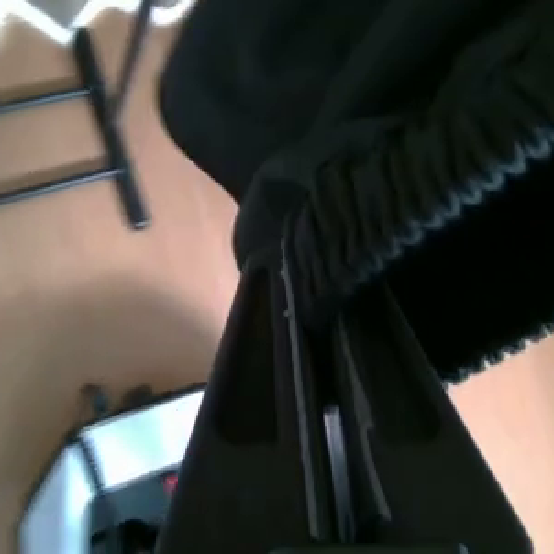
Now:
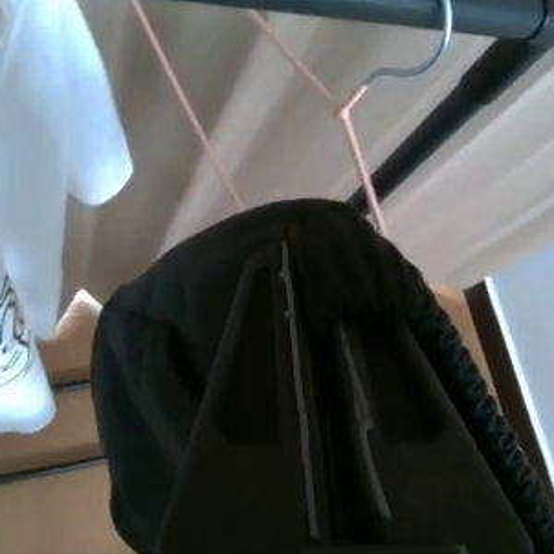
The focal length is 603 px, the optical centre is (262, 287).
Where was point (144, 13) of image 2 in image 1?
out of view
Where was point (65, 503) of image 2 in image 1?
[33, 228]
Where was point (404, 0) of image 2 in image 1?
out of view
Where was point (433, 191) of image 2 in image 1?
out of view
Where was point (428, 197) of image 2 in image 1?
out of view
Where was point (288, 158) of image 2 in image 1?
out of view
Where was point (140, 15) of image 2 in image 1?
out of view
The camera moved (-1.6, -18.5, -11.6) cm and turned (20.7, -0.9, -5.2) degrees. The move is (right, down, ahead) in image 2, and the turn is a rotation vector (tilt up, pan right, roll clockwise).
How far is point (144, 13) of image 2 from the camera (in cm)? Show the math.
In image 1: out of view, so can't triangulate
Depth ≈ 56.3 cm
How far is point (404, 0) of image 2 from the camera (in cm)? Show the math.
In image 1: out of view, so can't triangulate
Depth ≈ 23.8 cm
